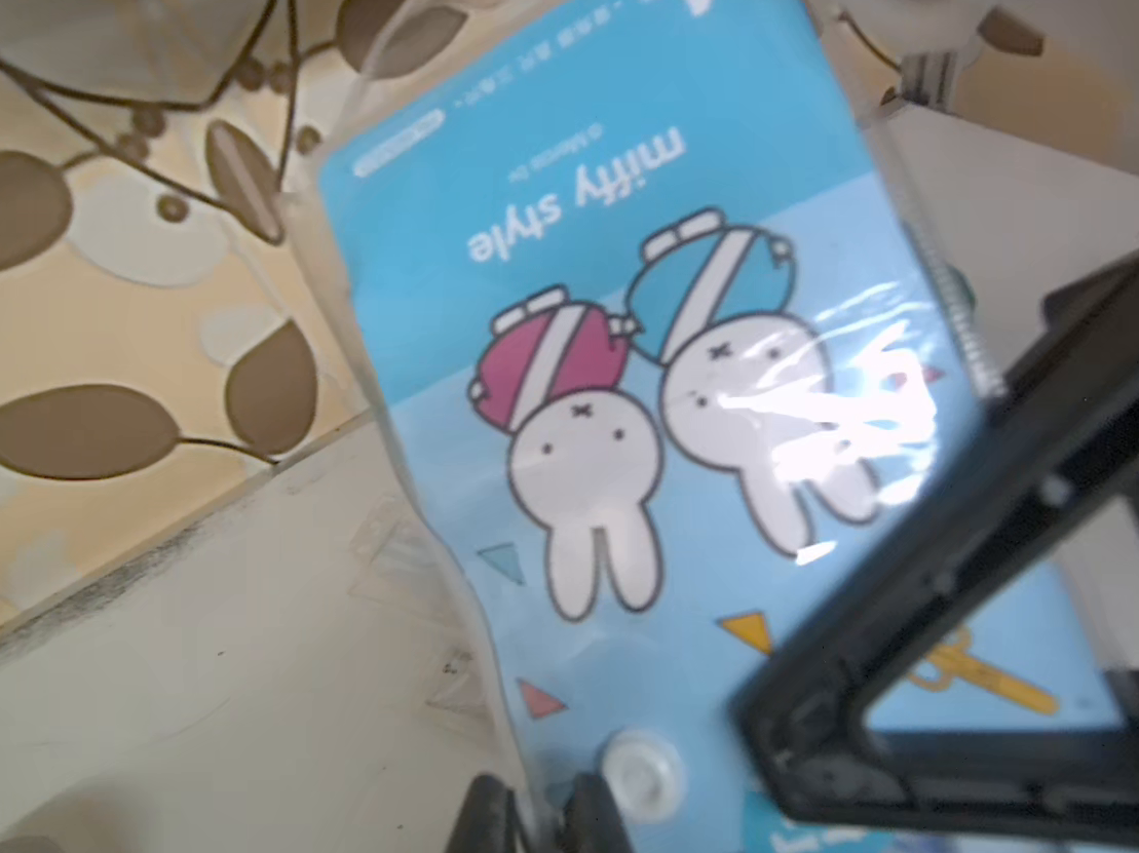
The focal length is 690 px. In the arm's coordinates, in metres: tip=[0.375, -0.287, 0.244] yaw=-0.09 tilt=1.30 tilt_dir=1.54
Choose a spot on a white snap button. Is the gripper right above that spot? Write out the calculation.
White snap button: pixel (642, 773)
Going straight down, the gripper lands at: (554, 838)
Gap right in the picture ~ 0.015 m
Gap up in the picture ~ 0.004 m
Picture right, in the arm's axes = (cos(yaw), sin(yaw)) = (cos(-0.09), sin(-0.09)) = (0.996, -0.090)
Picture up, in the arm's axes = (-sin(yaw), cos(yaw)) = (0.090, 0.996)
Move = gap right * picture right + gap up * picture up = 0.015 * (0.996, -0.090) + 0.004 * (0.090, 0.996) = (0.015, 0.003) m
Goal = tip + move = (0.375, -0.287) + (0.015, 0.003) = (0.390, -0.284) m
Distance to move = sqrt(0.015**2 + 0.003**2) = 0.015 m
Lined up (within 0.02 m)? 0.015 < 0.02, so yes
